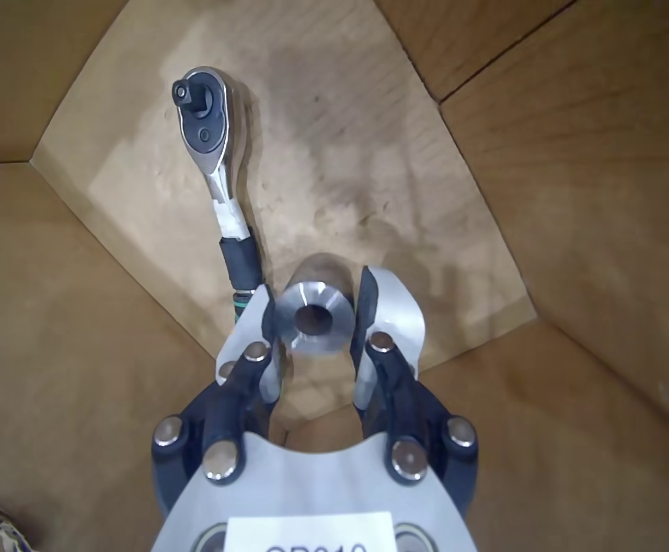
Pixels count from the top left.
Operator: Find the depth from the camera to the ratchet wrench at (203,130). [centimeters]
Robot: Roughly 11.7 cm.
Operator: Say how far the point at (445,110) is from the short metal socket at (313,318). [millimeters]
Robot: Looks like 119 mm.
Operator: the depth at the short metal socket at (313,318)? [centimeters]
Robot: 11.3 cm.
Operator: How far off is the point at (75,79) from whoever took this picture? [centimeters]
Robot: Roughly 12.9 cm from the viewpoint.
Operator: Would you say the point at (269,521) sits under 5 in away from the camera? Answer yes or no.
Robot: Yes.
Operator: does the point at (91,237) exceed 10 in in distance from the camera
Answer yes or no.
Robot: No.
